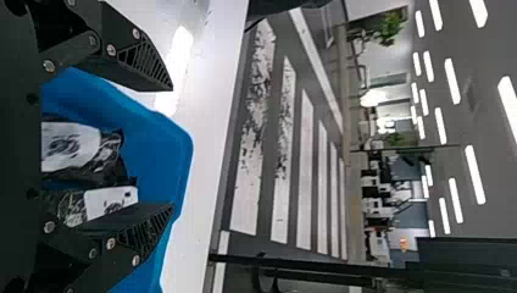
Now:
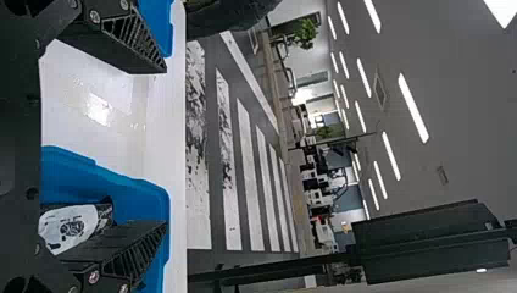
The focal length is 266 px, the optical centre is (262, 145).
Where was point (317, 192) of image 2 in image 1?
[377, 201]
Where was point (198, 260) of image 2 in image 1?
[240, 243]
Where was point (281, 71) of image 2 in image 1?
[353, 68]
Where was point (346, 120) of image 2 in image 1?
[422, 128]
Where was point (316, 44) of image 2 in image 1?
[397, 42]
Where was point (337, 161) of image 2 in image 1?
[404, 172]
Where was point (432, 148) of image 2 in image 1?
out of view
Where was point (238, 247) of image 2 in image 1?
[283, 240]
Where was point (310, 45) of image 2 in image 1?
[390, 42]
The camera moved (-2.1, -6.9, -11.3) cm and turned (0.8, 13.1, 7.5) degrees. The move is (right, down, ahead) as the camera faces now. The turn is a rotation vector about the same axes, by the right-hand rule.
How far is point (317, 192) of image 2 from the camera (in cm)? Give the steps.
In image 1: (377, 201)
Lens distortion: small
Without the rotation = (377, 201) rotated by (-0.8, -13.1, -7.5) degrees = (317, 190)
Parallax in y = 190 - 192 = -2 px, too small to triangulate
Depth by eye ≈ 950.1 cm
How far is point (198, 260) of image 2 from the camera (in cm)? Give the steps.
In image 1: (240, 243)
Lens distortion: small
Without the rotation = (240, 243) rotated by (-0.8, -13.1, -7.5) degrees = (191, 258)
Parallax in x = 191 - 198 = -7 px, too small to triangulate
Depth by eye ≈ 204.9 cm
